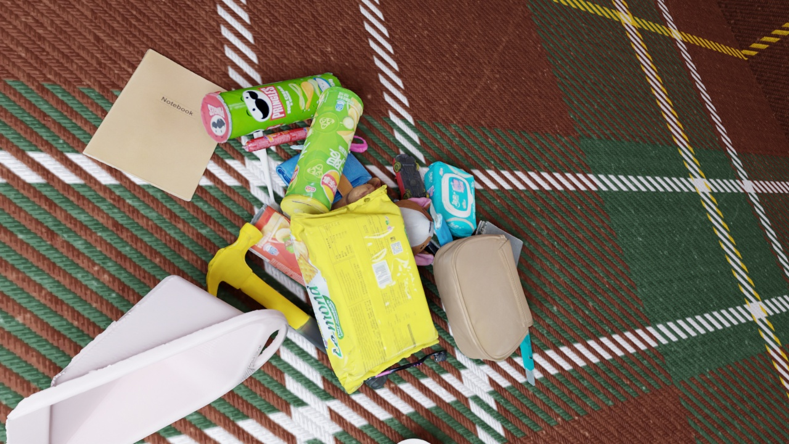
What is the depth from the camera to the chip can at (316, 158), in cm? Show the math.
Edge pixels: (349, 89), (303, 212)
Real size across the view ≈ 19.7 cm
Size in pixels = √((349 - 303)² + (212 - 89)²) = 131 px
Focal length ≈ 570 px
Depth = focal length · real size / size in pixels = 570 · 19.7 / 131 = 85.7 cm
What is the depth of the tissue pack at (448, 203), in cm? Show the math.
Edge pixels: (450, 165), (454, 238)
Real size across the view ≈ 13.4 cm
Size in pixels = √((454 - 450)² + (238 - 165)²) = 73 px
Depth = focal length · real size / size in pixels = 570 · 13.4 / 73 = 104.6 cm
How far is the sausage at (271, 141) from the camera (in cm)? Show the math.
Edge pixels: (243, 147), (307, 131)
Real size across the view ≈ 10.5 cm
Size in pixels = √((307 - 243)² + (147 - 131)²) = 66 px
Depth = focal length · real size / size in pixels = 570 · 10.5 / 66 = 90.7 cm
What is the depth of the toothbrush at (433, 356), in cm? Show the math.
Edge pixels: (373, 377), (446, 358)
Real size across the view ≈ 11.3 cm
Size in pixels = √((446 - 373)² + (377 - 358)²) = 75 px
Depth = focal length · real size / size in pixels = 570 · 11.3 / 75 = 85.9 cm
